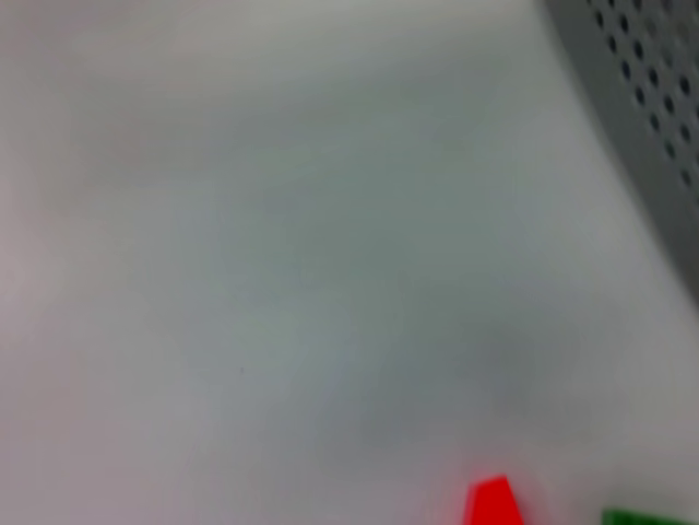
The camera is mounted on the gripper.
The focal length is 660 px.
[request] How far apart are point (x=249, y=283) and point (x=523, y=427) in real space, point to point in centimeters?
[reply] The 3D distance between point (x=249, y=283) and point (x=523, y=427) comes to 11 cm.
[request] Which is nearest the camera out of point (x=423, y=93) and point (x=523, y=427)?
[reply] Of point (x=423, y=93) and point (x=523, y=427), the shallower in depth is point (x=523, y=427).
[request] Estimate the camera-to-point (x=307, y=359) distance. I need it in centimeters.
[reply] The camera sees point (x=307, y=359) at a depth of 23 cm.
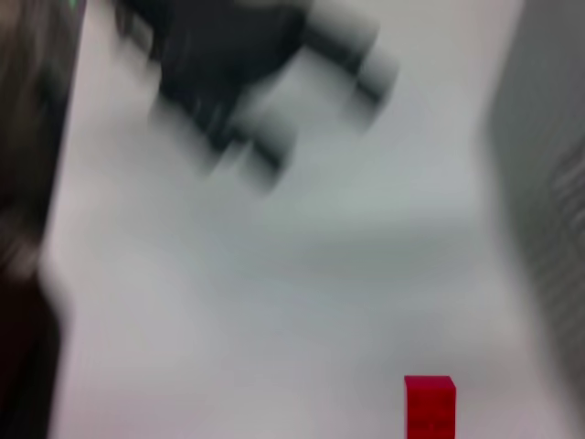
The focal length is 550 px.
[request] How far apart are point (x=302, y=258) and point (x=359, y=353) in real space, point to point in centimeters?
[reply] The 3D distance between point (x=302, y=258) and point (x=359, y=353) comes to 8 cm.
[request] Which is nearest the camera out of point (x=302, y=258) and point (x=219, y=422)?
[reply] Of point (x=302, y=258) and point (x=219, y=422), the shallower in depth is point (x=219, y=422).
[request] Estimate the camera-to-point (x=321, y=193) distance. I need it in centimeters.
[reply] The camera sees point (x=321, y=193) at a depth of 44 cm.
